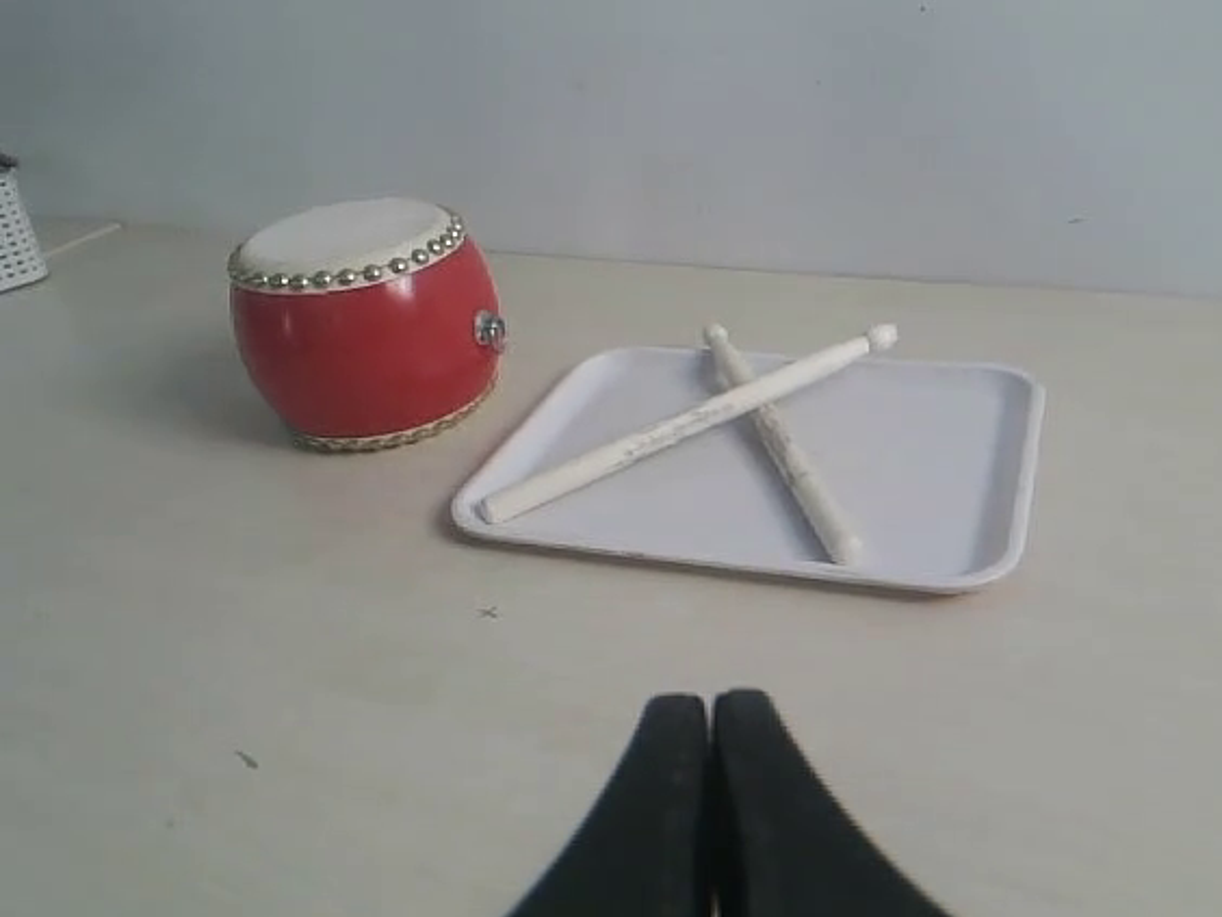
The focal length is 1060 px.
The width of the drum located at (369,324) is 0.137m.
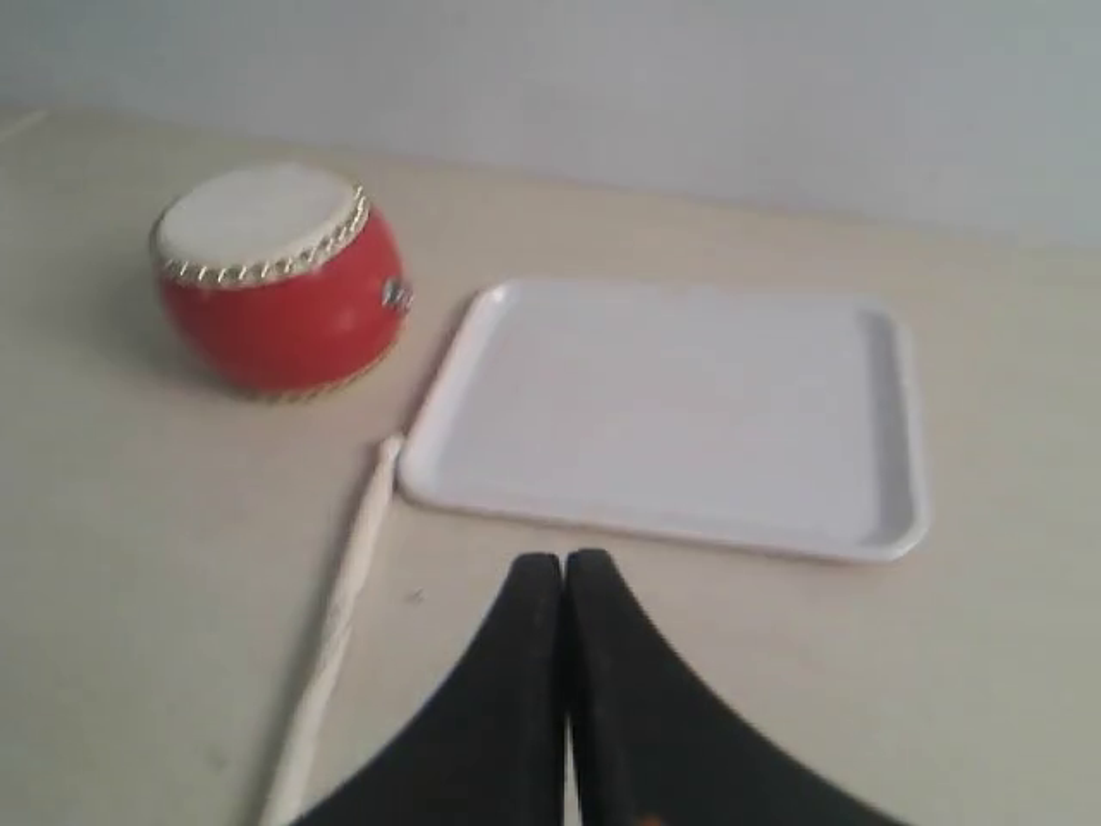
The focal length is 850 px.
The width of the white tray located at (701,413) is 0.268m.
